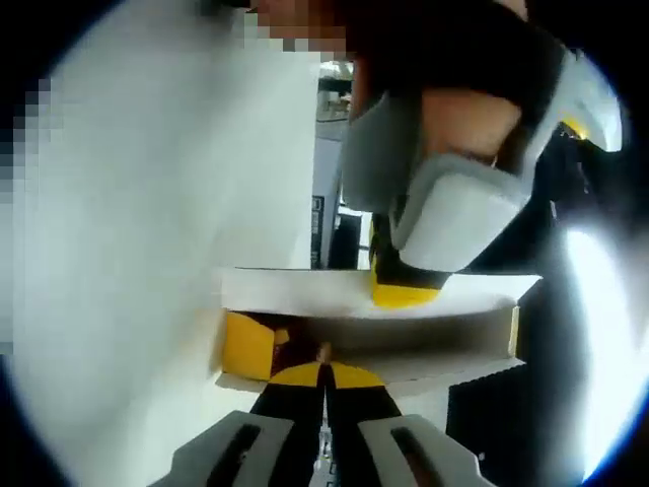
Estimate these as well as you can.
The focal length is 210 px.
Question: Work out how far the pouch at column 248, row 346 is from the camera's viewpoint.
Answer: 11.7 centimeters

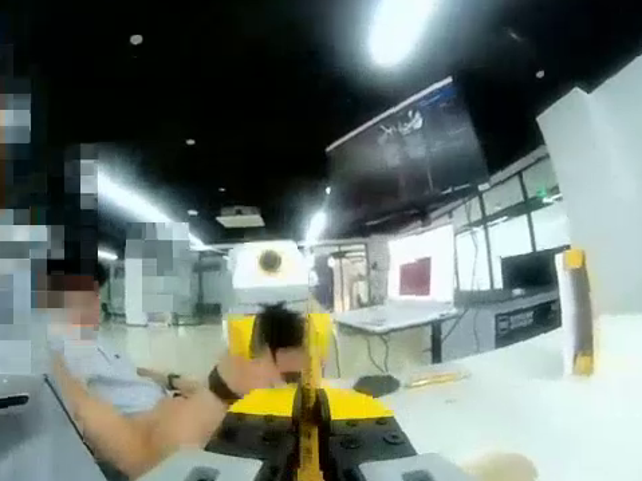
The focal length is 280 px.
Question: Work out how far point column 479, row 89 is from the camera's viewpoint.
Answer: 215.0 centimeters

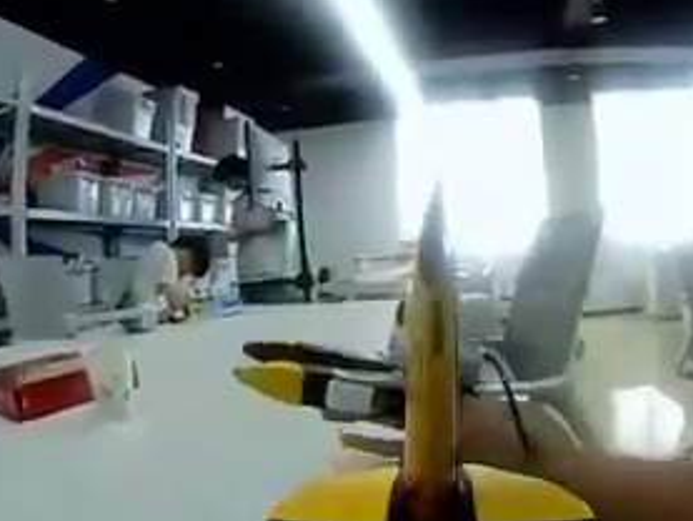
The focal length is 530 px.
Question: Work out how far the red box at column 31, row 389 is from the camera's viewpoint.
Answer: 61.1 centimeters

